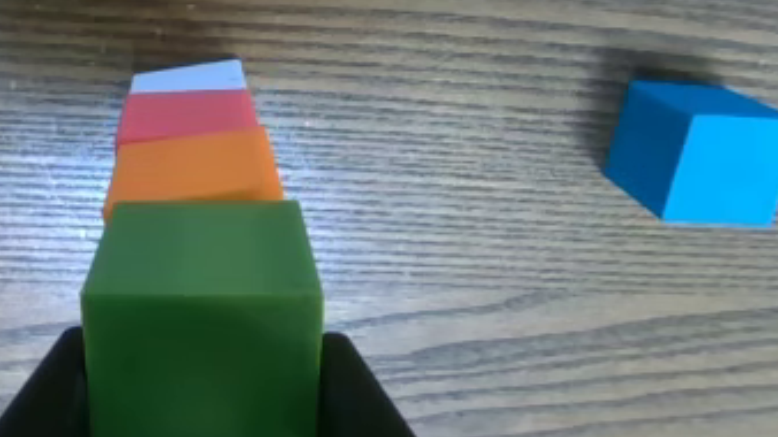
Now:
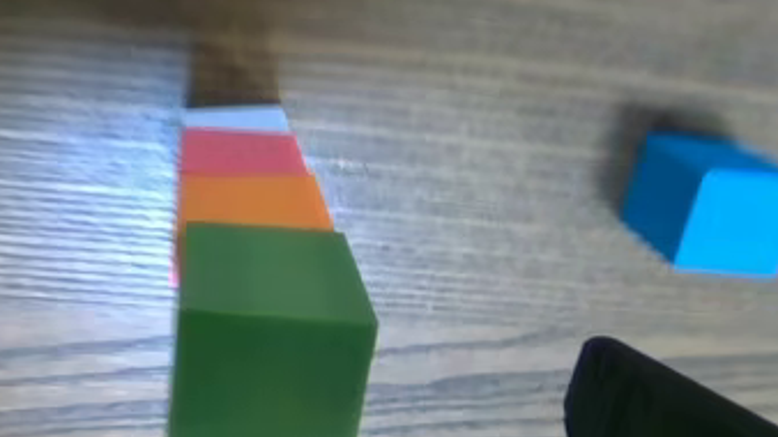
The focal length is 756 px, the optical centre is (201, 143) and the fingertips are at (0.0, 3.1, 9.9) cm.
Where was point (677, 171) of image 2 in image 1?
[664, 118]
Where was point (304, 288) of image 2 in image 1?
[242, 262]
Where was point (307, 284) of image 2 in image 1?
[245, 257]
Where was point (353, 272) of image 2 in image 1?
[301, 242]
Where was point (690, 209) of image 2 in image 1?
[677, 158]
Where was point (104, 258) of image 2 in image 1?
[59, 234]
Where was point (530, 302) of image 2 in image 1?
[513, 264]
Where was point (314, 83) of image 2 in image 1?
[275, 37]
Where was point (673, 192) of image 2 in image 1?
[659, 140]
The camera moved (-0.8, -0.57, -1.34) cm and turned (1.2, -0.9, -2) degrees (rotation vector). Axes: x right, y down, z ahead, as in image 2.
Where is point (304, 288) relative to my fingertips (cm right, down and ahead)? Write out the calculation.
In image 1: (242, 262)
Lens distortion: small
Without the rotation = (242, 262) rotated by (-1.2, 0.9, 2) degrees = (250, 280)
Disparity in x = 250 - 304 = -54 px
Pixels from centre = 250 - 201 = 49 px
Depth = (focal length × move right - pixels from centre × move ahead) / disparity = (756 × (-0.8) - 49 × (-1.34)) / (-54) = (-604.8 - (-65.66)) / (-54) = -539.14 / (-54) = 10.0 cm
Right of the camera = (x - centre x) × depth / focal length = (304 - 201) × 10.0 / 756 = 1.4 cm
Down from the camera = (y - centre y) × depth / focal length = (288 - 143) × 10.0 / 756 = 1.9 cm
From the fingertips = (right, down, depth) - fingertips = (1.4, 1.9, 10.0) - (0.0, 3.1, 9.9) = (1.4, -1.2, 0.1) cm
Between the fingers? maybe
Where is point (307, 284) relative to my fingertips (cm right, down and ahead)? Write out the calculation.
In image 1: (245, 257)
Lens distortion: small
Without the rotation = (245, 257) rotated by (-1.2, 0.9, 2) degrees = (253, 275)
Disparity in x = 253 - 307 = -54 px
Pixels from centre = 253 - 201 = 52 px
Depth = (focal length × move right - pixels from centre × move ahead) / disparity = (756 × (-0.8) - 52 × (-1.34)) / (-54) = (-604.8 - (-69.68)) / (-54) = -535.12 / (-54) = 9.9 cm
Right of the camera = (x - centre x) × depth / focal length = (307 - 201) × 9.9 / 756 = 1.4 cm
Down from the camera = (y - centre y) × depth / focal length = (284 - 143) × 9.9 / 756 = 1.8 cm
From the fingertips = (right, down, depth) - fingertips = (1.4, 1.8, 9.9) - (0.0, 3.1, 9.9) = (1.4, -1.3, 0.0) cm
Between the fingers? maybe
